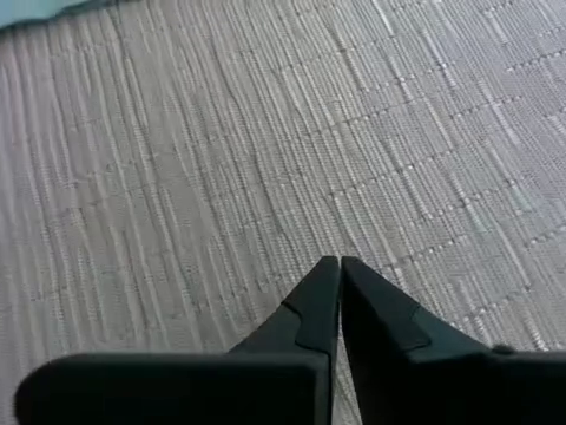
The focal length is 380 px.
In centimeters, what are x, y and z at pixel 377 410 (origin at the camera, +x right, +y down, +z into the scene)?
(1.7, 3.6, 6.8)

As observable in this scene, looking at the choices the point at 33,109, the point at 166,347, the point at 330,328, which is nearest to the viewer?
the point at 330,328

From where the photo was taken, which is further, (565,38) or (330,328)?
(565,38)

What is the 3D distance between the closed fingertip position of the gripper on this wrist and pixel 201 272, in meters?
0.054

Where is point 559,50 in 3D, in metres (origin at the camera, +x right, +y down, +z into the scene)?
(0.134, -0.078, 0.173)

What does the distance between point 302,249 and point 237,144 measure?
0.162 ft

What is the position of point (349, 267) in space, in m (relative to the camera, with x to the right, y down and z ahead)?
(0.017, 0.014, 0.095)

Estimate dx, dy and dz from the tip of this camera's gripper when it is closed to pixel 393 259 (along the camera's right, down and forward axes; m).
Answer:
(0.021, -0.002, 0.028)

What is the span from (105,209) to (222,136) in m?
0.051

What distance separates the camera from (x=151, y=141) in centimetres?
15.3

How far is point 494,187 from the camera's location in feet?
0.478

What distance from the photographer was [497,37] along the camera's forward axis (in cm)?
17.5

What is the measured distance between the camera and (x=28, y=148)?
0.152 metres

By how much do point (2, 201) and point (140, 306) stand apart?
0.065 metres

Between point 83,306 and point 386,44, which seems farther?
point 386,44

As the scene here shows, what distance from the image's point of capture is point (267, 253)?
0.137m

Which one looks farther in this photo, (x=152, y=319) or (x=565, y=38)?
(x=565, y=38)

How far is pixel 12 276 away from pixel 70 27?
0.361 feet

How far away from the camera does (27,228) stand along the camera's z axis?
0.141 metres

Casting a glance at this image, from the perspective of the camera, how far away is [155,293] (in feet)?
0.434

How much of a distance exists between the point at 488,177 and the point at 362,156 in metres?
0.052

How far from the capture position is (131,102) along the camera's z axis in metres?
0.160

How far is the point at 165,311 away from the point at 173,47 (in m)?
0.112

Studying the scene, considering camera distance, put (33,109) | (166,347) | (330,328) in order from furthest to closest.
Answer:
(33,109) > (166,347) > (330,328)

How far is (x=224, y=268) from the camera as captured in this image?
135 millimetres

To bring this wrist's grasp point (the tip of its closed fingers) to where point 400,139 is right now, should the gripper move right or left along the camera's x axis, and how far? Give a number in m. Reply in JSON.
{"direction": "right", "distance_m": 0.029}

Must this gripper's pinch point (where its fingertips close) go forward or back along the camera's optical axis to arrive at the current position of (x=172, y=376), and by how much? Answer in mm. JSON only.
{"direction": "back", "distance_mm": 74}
